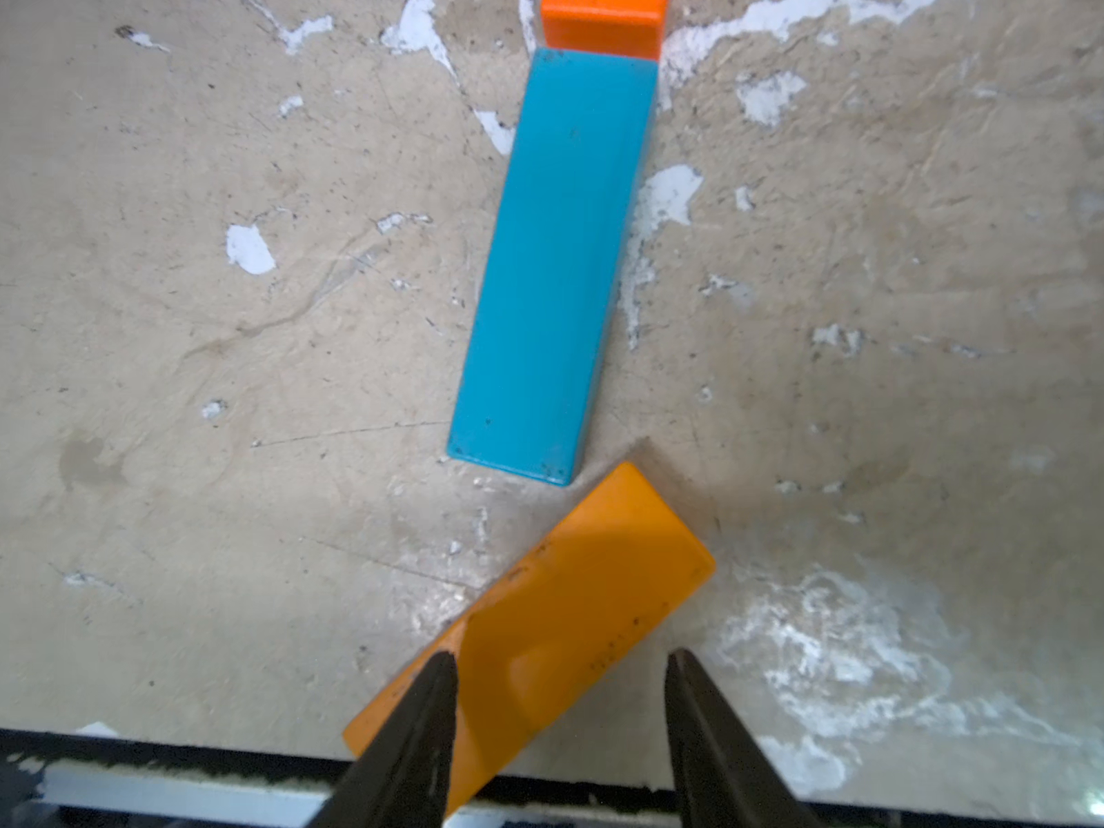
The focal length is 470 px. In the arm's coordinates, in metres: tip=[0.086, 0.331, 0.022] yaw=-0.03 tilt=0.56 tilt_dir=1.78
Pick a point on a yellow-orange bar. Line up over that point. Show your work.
Yellow-orange bar: pixel (619, 564)
Where the gripper would land: (565, 662)
Error right in the picture ≈ 0.011 m
Error up in the picture ≈ 0.020 m
Picture right, in the arm's axes = (cos(yaw), sin(yaw)) = (cos(-0.03), sin(-0.03)) = (1.000, -0.030)
Picture up, in the arm's axes = (-sin(yaw), cos(yaw)) = (0.030, 1.000)
Move = error right * picture right + error up * picture up = 0.011 * (1.000, -0.030) + 0.020 * (0.030, 1.000) = (0.012, 0.020) m
Target = tip + move = (0.086, 0.331) + (0.012, 0.020) = (0.098, 0.351) m
Length of the move = sqrt(0.012^2 + 0.020^2) = 0.023 m
Already lined up (within 0.02 m)? 0.023 >= 0.02, so no
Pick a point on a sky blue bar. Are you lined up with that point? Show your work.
Sky blue bar: pixel (573, 174)
Where the gripper would land: (565, 662)
Error right in the picture ≈ 0.002 m
Error up in the picture ≈ 0.101 m
Picture right, in the arm's axes = (cos(yaw), sin(yaw)) = (cos(-0.03), sin(-0.03)) = (1.000, -0.030)
Picture up, in the arm's axes = (-sin(yaw), cos(yaw)) = (0.030, 1.000)
Move = error right * picture right + error up * picture up = 0.002 * (1.000, -0.030) + 0.101 * (0.030, 1.000) = (0.005, 0.101) m
Target = tip + move = (0.086, 0.331) + (0.005, 0.101) = (0.091, 0.432) m
Length of the move = sqrt(0.005^2 + 0.101^2) = 0.101 m
Lined up (within 0.02 m)? 0.101 >= 0.02, so no
